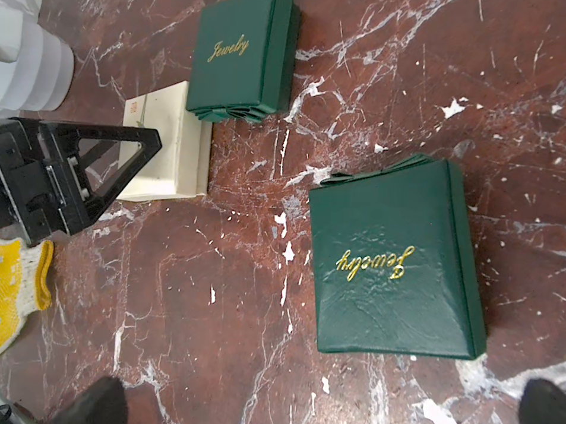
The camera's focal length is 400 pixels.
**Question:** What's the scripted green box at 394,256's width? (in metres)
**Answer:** 0.085 metres

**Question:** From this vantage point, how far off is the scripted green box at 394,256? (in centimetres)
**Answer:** 20.0 centimetres

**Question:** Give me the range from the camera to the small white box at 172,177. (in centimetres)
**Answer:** 32.2 centimetres

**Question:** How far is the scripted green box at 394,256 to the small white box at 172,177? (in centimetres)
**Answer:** 19.9 centimetres

